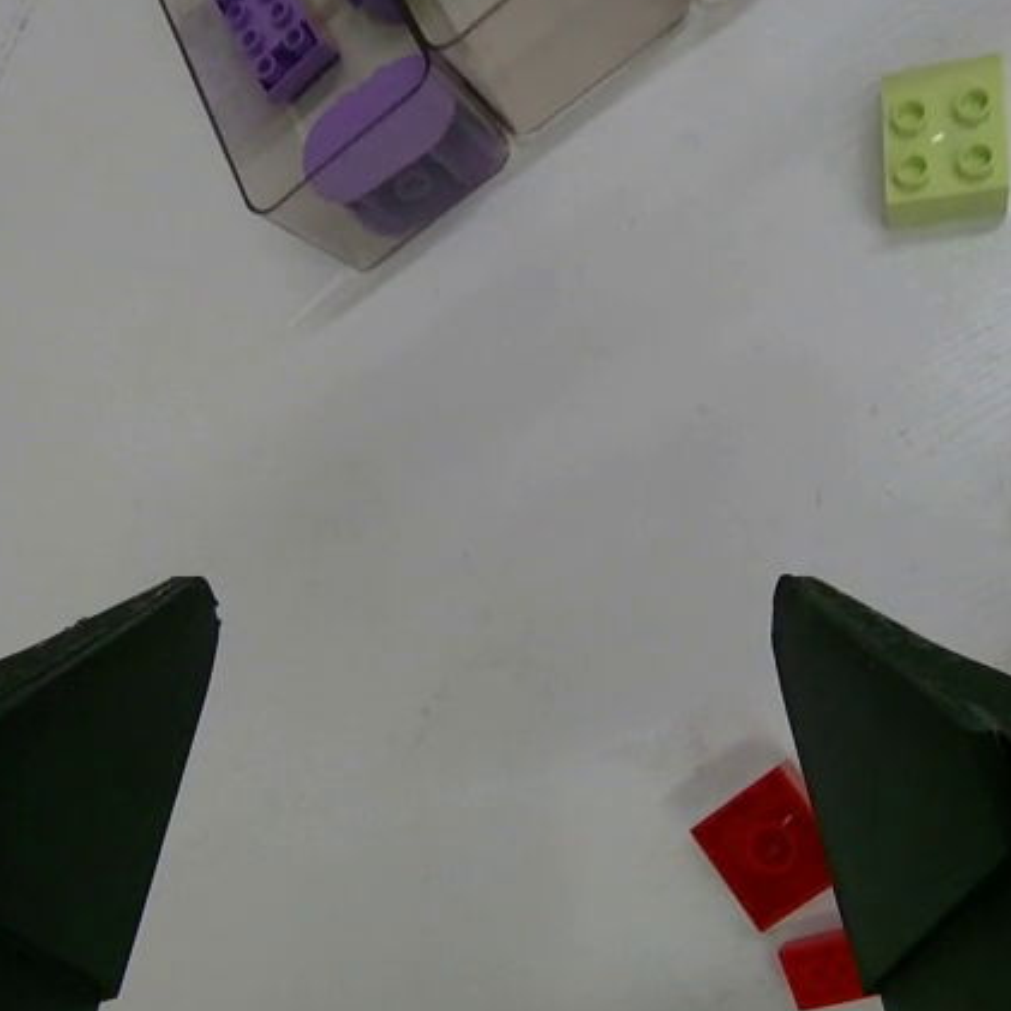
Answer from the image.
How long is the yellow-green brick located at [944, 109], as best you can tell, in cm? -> Roughly 4.5 cm
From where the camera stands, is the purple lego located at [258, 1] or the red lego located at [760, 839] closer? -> The red lego
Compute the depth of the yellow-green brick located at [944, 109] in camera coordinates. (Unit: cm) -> Roughly 25.9 cm
